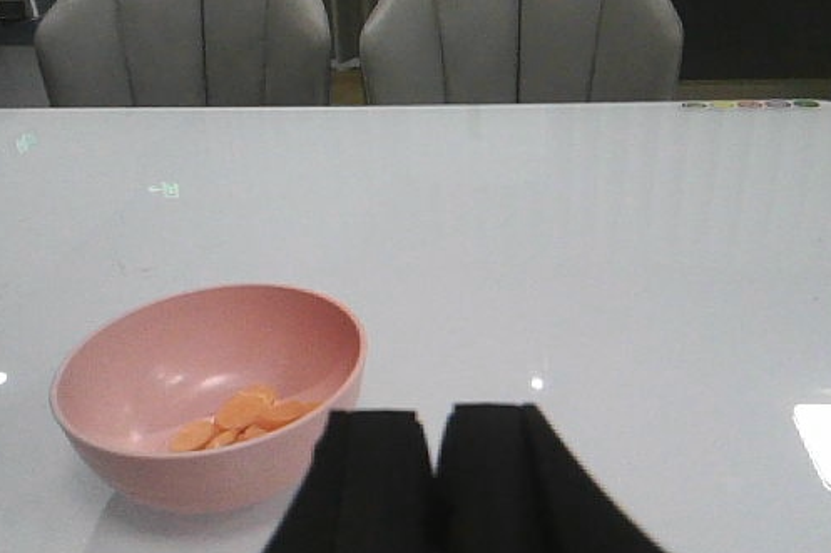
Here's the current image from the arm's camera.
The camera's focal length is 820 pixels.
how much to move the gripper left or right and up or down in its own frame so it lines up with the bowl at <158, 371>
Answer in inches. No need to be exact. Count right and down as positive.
[-5, 5]
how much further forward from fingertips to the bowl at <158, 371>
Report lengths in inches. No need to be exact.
10
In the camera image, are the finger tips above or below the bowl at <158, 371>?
below
